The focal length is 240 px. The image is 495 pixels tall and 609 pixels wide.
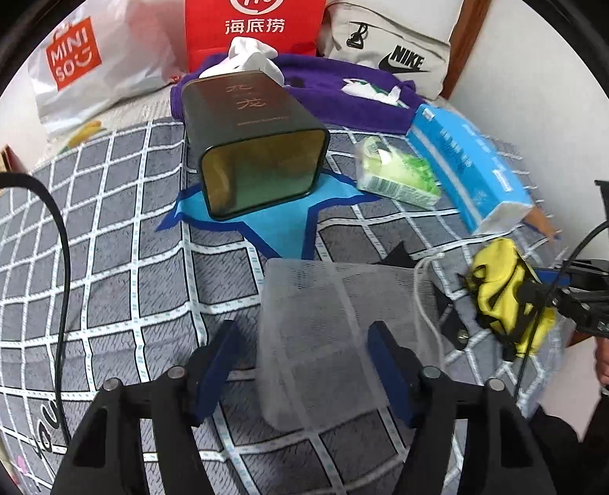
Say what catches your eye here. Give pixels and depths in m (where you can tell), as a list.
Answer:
- green tissue pack (396, 176): 0.181 m
- grey mesh drawstring bag (327, 335)
- dark green tin box (252, 140): 0.116 m
- purple towel (331, 89)
- blue tissue pack (464, 163): 0.187 m

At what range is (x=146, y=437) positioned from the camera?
7.5cm

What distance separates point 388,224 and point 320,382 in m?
0.124

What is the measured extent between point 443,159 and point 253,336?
0.809 feet

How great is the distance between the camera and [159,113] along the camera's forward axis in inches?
9.03

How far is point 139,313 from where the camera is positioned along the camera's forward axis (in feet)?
0.360

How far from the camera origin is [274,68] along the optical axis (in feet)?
0.708

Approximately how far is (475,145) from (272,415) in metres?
0.290

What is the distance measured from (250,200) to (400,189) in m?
0.120

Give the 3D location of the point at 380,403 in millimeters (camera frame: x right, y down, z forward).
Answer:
(43, 86, 108)

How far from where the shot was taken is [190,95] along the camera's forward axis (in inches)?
5.54

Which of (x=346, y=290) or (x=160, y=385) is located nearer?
(x=160, y=385)

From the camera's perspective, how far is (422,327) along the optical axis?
135 mm

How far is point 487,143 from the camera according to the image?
0.203 metres

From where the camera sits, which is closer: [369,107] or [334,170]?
[334,170]

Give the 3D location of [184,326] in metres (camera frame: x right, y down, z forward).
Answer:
(-0.063, 0.040, 0.109)

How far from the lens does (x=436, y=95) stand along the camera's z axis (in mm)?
433

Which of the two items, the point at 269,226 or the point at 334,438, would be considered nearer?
the point at 334,438
